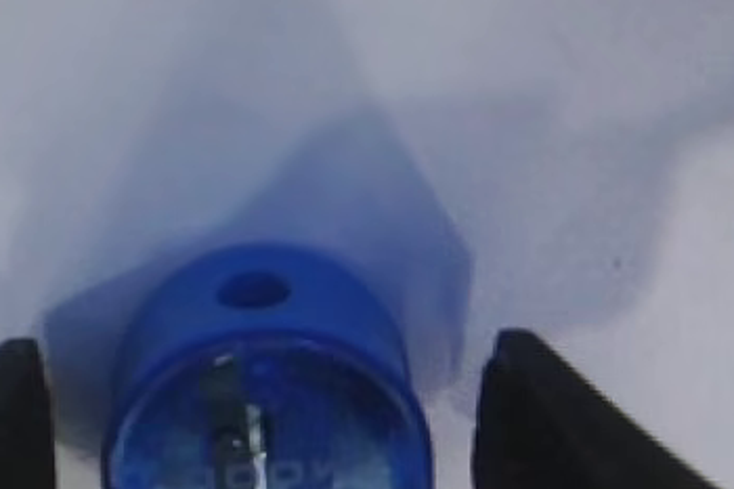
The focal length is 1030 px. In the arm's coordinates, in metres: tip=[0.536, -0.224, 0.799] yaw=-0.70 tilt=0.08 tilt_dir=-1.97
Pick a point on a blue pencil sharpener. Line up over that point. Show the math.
Blue pencil sharpener: pixel (267, 431)
Going straight down, the gripper lands at: (260, 364)
Gap right in the picture ≈ 0.000 m
Gap up in the picture ≈ 0.003 m
Picture right, in the arm's axes = (cos(yaw), sin(yaw)) = (cos(-0.70), sin(-0.70)) = (0.765, -0.644)
Picture up, in the arm's axes = (-sin(yaw), cos(yaw)) = (0.644, 0.765)
Move = gap right × picture right + gap up × picture up = 0.000 × (0.765, -0.644) + 0.003 × (0.644, 0.765) = (0.002, 0.002) m
New position = tip + move = (0.536, -0.224) + (0.002, 0.002) = (0.538, -0.222) m
Length of the move = √(0.002² + 0.002²) = 0.003 m
Lined up already (within 0.02 m)? 0.003 < 0.02, so yes
